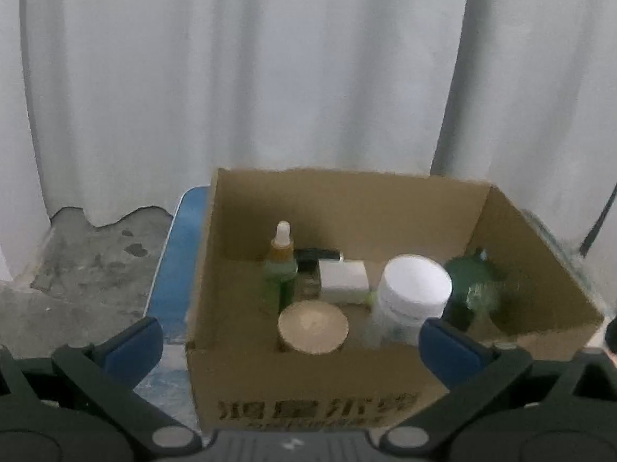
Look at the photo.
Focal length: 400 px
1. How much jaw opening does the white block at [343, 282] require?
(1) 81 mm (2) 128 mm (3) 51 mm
(3) 51 mm
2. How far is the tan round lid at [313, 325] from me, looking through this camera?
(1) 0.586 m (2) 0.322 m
(2) 0.322 m
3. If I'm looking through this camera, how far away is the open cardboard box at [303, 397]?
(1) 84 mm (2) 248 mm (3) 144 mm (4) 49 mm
(2) 248 mm
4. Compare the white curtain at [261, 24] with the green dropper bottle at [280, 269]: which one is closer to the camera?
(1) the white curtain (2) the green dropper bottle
(2) the green dropper bottle
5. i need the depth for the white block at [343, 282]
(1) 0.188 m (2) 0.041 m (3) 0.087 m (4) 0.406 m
(4) 0.406 m
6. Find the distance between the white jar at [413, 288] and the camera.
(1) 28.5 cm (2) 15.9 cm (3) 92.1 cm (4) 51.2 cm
(1) 28.5 cm
